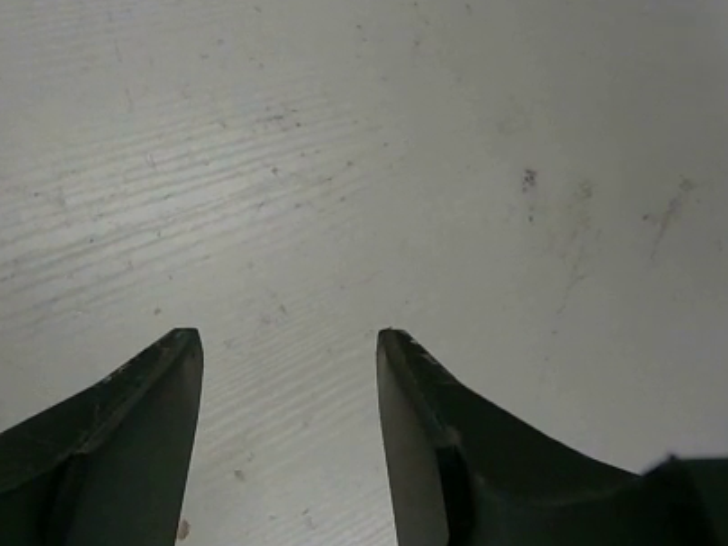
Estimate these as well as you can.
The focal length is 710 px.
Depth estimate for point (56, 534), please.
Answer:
Approximately 0.069 m.
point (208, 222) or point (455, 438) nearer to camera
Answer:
Point (455, 438).
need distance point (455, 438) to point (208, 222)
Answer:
Approximately 0.171 m.
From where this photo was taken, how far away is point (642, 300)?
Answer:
Approximately 0.331 m.
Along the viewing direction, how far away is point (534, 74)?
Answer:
Approximately 0.323 m.
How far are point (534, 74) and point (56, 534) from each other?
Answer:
Approximately 0.300 m.
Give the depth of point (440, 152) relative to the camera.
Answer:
Approximately 0.292 m.
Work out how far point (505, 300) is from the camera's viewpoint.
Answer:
Approximately 0.295 m.
